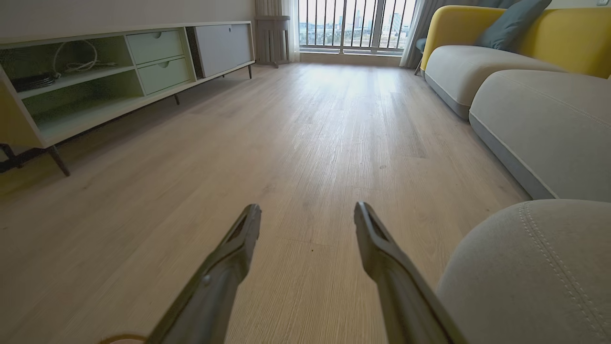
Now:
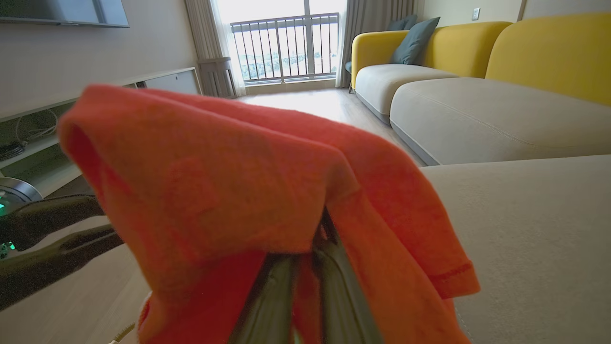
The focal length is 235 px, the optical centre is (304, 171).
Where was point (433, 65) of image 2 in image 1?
[533, 54]
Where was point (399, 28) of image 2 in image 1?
[492, 5]
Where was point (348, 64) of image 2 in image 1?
[421, 41]
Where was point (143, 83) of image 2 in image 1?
[193, 28]
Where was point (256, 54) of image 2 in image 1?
[318, 17]
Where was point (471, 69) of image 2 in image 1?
[589, 65]
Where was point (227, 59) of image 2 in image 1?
[286, 18]
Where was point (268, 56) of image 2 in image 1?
[331, 21]
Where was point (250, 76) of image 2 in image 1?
[307, 41]
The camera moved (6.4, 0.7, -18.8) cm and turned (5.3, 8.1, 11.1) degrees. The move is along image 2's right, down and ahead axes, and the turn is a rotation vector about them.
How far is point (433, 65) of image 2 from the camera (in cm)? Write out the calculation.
Match in image 1: (533, 54)
Lens distortion: too large to triangulate
Depth by eye ≈ 197.9 cm
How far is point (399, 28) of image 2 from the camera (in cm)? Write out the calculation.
Match in image 1: (492, 5)
Lens distortion: too large to triangulate
Depth by eye ≈ 291.2 cm
